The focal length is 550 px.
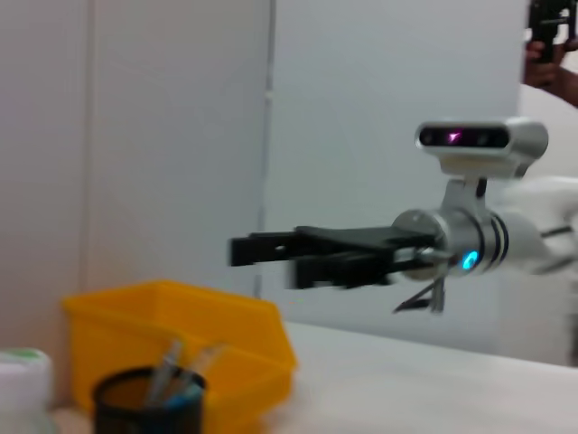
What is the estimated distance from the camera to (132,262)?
0.68m

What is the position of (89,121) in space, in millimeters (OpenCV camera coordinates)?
(-209, -106, 602)

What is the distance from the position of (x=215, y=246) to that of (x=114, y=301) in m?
0.24

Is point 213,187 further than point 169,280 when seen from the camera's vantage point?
Yes

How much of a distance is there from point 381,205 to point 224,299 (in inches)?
14.55

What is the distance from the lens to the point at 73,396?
2.002ft

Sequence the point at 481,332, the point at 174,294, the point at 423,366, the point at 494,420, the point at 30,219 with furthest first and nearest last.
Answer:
the point at 481,332
the point at 423,366
the point at 174,294
the point at 494,420
the point at 30,219

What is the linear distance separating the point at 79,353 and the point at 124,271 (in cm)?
11.9

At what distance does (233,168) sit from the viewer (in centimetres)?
87.2

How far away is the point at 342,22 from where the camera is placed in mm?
899

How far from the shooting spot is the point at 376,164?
89.5cm

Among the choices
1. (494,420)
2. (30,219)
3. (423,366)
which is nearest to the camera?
(30,219)

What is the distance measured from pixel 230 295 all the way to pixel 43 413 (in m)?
0.39

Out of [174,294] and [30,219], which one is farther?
[174,294]

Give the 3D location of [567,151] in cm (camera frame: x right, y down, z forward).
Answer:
(123.6, -29.4, 241.0)

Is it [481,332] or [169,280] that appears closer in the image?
[169,280]

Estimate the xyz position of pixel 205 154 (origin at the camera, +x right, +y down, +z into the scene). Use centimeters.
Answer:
(-11.2, -9.4, 79.8)

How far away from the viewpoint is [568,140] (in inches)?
94.84

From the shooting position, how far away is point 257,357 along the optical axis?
0.60 meters

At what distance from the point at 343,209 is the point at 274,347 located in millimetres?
382

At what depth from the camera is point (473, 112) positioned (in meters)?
0.84

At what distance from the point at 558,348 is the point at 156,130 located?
2141 millimetres

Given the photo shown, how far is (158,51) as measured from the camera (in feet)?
2.26
